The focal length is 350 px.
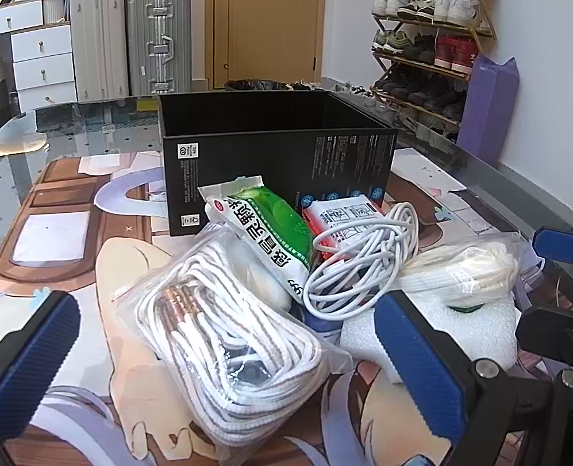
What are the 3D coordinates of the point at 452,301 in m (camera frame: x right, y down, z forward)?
(0.083, 0.035, 0.160)

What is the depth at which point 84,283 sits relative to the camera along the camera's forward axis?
7.50 inches

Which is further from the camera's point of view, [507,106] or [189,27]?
[189,27]

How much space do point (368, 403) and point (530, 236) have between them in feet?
0.839

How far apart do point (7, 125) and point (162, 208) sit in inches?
15.89

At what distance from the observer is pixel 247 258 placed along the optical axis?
185mm

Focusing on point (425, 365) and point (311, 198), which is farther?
point (311, 198)

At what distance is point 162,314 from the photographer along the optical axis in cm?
15.2

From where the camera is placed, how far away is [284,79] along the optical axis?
253.0cm

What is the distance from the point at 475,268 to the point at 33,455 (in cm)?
21.9

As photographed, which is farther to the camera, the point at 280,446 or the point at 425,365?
the point at 280,446

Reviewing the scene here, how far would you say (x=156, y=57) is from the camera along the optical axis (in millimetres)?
1604

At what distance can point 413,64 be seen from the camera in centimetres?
154.9

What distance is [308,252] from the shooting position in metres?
0.206

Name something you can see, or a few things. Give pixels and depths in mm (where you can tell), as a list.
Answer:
- coiled white cable [362,263]
- open black box [276,159]: 235 mm
- green-and-white packet [265,234]: 194 mm

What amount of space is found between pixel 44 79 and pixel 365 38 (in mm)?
2013

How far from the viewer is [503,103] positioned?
1249 millimetres

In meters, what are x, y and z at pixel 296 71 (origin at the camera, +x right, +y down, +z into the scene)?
(0.106, -1.238, 2.534)
